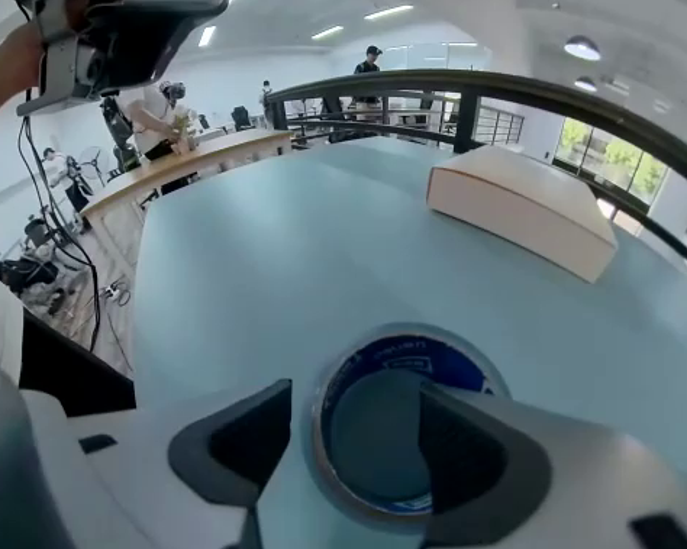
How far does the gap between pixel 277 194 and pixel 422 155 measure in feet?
1.391

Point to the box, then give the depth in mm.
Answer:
[525,209], 206 mm

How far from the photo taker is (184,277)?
0.230m

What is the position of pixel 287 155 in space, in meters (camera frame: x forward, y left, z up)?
(0.602, 0.168, 0.354)

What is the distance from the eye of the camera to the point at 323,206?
1.092ft

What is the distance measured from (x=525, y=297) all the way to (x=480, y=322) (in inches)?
2.68

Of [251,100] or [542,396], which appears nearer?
[542,396]

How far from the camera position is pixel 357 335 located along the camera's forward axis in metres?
0.165

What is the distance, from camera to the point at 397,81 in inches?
26.06

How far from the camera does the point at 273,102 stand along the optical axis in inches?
54.22

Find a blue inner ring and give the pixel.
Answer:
[402, 358]

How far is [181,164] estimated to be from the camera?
0.887 m

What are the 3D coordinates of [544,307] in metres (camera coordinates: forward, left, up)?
(0.165, -0.195, -0.032)

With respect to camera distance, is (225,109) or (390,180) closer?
(390,180)

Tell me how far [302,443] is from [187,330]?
142 millimetres

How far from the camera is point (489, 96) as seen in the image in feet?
1.554

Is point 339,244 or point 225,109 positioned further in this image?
point 225,109

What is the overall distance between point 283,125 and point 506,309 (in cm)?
172.9

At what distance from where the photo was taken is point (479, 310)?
0.173m
